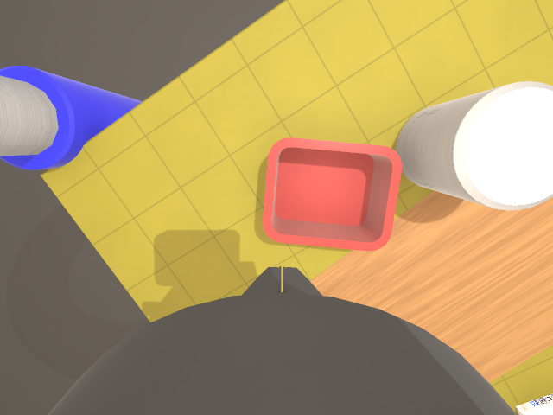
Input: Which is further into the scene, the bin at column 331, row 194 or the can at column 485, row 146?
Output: bin
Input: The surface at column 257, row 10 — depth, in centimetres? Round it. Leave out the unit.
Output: 99
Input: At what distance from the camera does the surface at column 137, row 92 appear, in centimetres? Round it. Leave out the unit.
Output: 106
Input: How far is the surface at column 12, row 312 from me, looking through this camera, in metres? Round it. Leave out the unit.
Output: 1.23
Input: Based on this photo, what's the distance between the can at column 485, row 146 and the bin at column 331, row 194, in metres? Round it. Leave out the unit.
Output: 0.14
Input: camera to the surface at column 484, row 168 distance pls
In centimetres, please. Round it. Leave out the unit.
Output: 18
